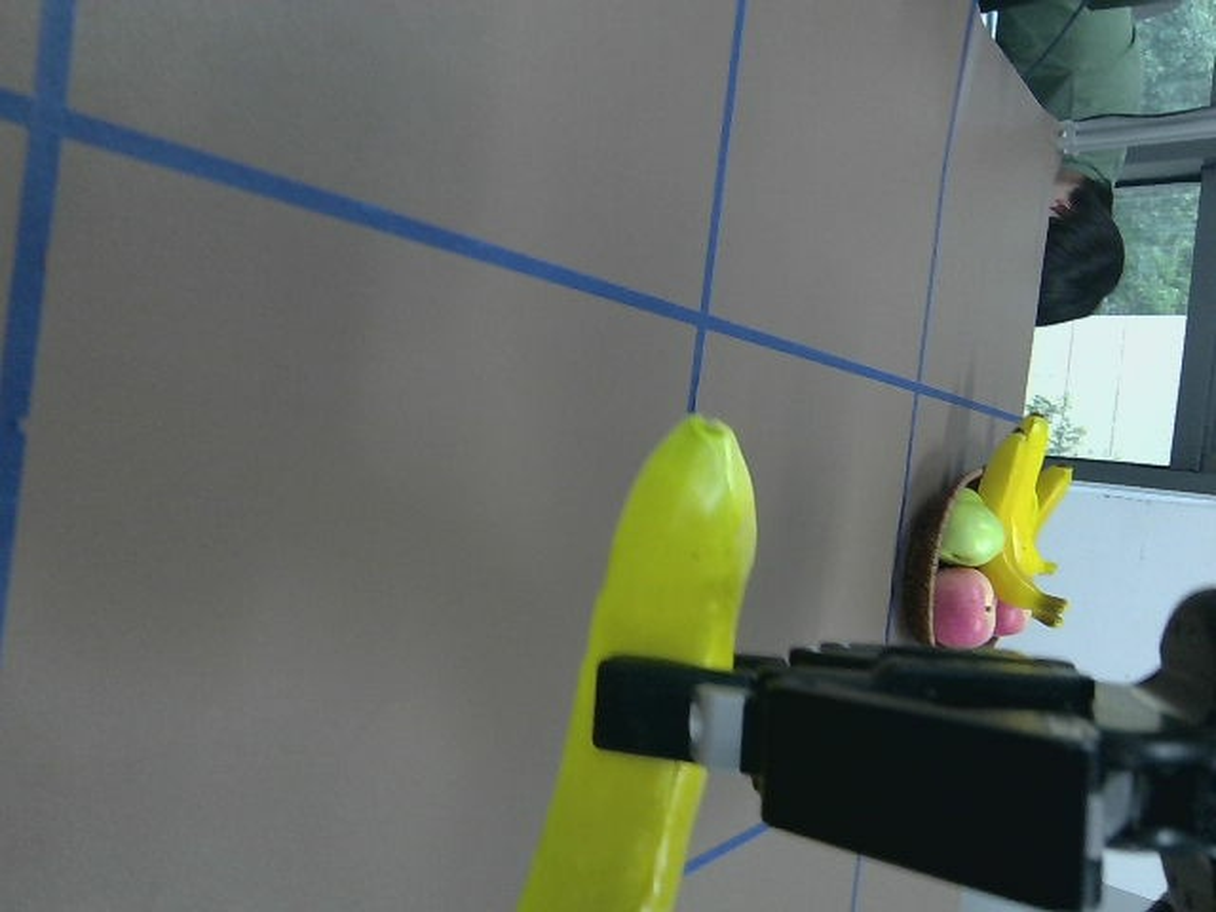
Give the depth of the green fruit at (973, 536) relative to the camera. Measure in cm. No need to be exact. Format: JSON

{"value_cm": 89}

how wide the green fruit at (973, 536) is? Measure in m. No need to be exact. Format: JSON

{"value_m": 0.06}

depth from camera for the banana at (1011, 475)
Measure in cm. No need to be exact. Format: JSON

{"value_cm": 93}

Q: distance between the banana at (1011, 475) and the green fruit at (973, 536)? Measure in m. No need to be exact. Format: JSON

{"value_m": 0.09}

